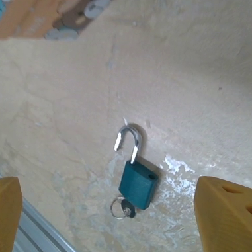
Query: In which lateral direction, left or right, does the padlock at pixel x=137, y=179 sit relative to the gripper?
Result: right
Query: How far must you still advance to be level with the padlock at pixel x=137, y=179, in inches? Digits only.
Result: 2.4
